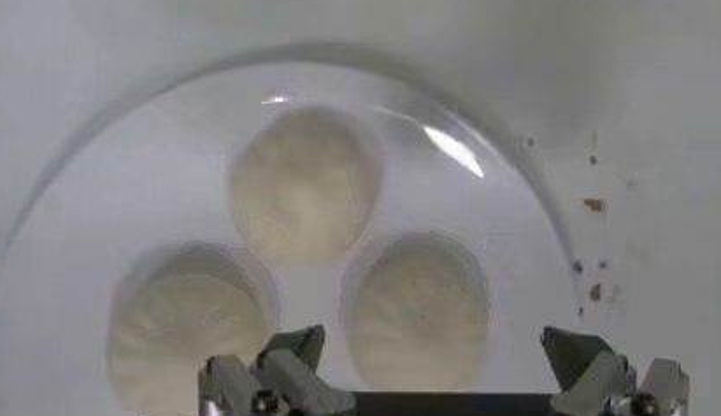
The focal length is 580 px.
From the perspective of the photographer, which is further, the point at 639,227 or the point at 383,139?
the point at 639,227

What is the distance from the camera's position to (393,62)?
0.359 m

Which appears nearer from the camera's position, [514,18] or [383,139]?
[383,139]

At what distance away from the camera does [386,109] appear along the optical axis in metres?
0.332

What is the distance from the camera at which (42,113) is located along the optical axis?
1.102 ft

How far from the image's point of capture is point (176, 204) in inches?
12.93

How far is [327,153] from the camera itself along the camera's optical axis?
1.106ft

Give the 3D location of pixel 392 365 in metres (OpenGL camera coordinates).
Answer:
(0.019, -0.092, -0.337)

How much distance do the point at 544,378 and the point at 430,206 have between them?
0.412 feet

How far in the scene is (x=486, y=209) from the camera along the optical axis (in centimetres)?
34.2

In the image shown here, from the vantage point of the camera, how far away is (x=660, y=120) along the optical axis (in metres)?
0.374

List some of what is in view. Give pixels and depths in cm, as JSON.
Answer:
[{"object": "plate", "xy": [51, 257], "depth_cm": 31.0}]

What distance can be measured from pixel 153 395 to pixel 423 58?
0.244 meters

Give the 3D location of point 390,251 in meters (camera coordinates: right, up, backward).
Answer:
(0.018, -0.026, -0.343)

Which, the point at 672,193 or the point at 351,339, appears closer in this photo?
the point at 351,339

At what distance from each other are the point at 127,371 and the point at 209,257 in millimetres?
73

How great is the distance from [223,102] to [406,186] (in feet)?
0.374

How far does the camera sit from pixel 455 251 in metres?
0.345
